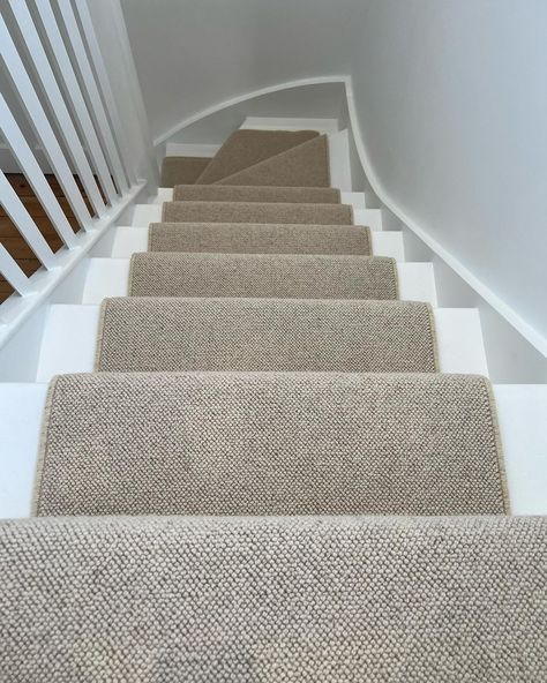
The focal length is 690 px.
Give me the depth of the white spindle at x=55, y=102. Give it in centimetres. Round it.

approx. 132 cm

